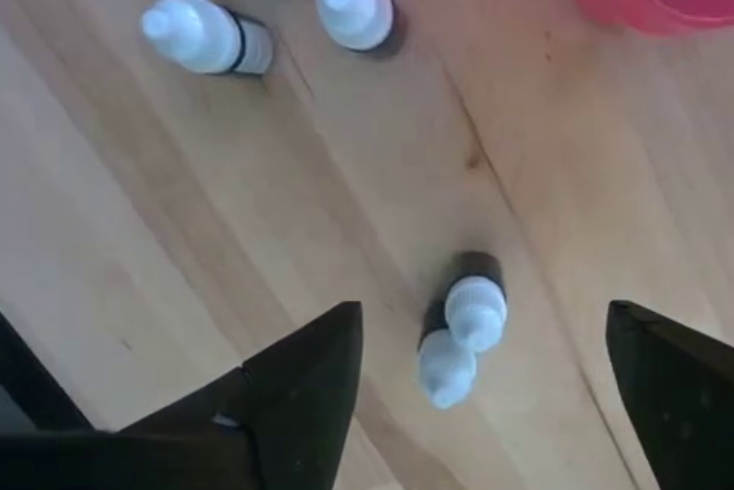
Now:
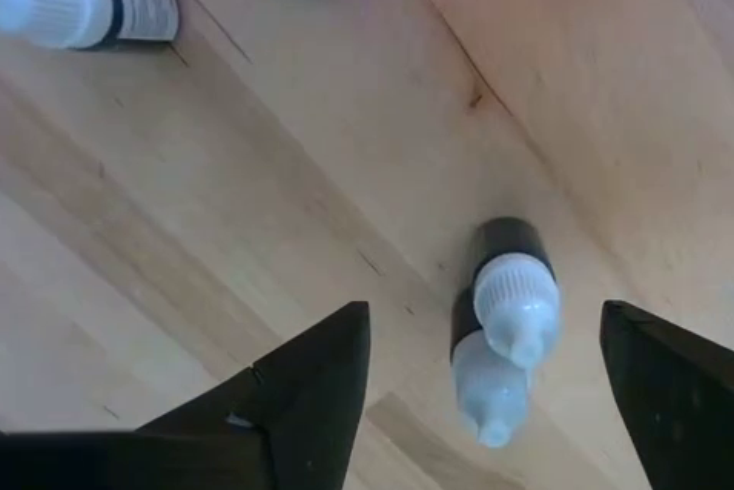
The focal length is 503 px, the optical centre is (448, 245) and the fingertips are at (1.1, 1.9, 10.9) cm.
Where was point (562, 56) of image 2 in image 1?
[541, 144]
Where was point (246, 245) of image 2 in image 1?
[277, 234]
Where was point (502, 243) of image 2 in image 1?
[474, 269]
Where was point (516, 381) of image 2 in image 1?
[466, 366]
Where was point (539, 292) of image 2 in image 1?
[495, 306]
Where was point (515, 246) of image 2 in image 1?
[483, 272]
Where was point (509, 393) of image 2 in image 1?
[459, 373]
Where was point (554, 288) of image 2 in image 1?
[504, 308]
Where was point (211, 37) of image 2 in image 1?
[290, 77]
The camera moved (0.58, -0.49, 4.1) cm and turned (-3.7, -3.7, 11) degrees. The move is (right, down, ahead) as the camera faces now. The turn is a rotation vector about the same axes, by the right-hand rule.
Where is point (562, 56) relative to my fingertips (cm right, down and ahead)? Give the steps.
Match in image 1: (541, 144)
Lens distortion: small
Corrected for the turn = (541, 144) rotated by (3.7, 3.7, -11) degrees = (552, 89)
Shift in y = 89 − 56 = 33 px
Pixels from centre = 89 − 245 = -156 px
Depth = (focal length × move down − pixels from centre × move ahead) ÷ shift = (503 × (-0.49) − (-156) × 4.1) ÷ 33 = (-246.47 − (-639.6)) ÷ 33 = 393.13 ÷ 33 = 11.9 cm
Right of the camera = (x − centre x) × depth ÷ focal length = (562 − 448) × 11.9 ÷ 503 = 2.7 cm
Down from the camera = (y − centre y) × depth ÷ focal length = (56 − 245) × 11.9 ÷ 503 = -4.5 cm
From the fingertips = (right, down, depth) − fingertips = (2.7, -4.5, 11.9) − (1.1, 1.9, 10.9) = (1.6, -6.4, 1.0) cm
Between the fingers? no
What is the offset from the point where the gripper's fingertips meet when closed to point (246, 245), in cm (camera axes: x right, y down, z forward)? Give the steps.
Match in image 1: (277, 234)
Lens distortion: small
Corrected for the turn = (277, 234) rotated by (3.7, 3.7, -11) degrees = (310, 231)
Shift in x = 310 − 246 = 64 px
Pixels from centre = 310 − 448 = -138 px
Depth = (focal length × move right − pixels from centre × move ahead) ÷ shift = (503 × 0.58 − (-138) × 4.1) ÷ 64 = (291.74 − (-565.8)) ÷ 64 = 857.54 ÷ 64 = 13.4 cm
Right of the camera = (x − centre x) × depth ÷ focal length = (246 − 448) × 13.4 ÷ 503 = -5.4 cm
Down from the camera = (y − centre y) × depth ÷ focal length = (245 − 245) × 13.4 ÷ 503 = 0.0 cm
From the fingertips = (right, down, depth) − fingertips = (-5.4, 0.0, 13.4) − (1.1, 1.9, 10.9) = (-6.5, -1.9, 2.5) cm
Between the fingers? no
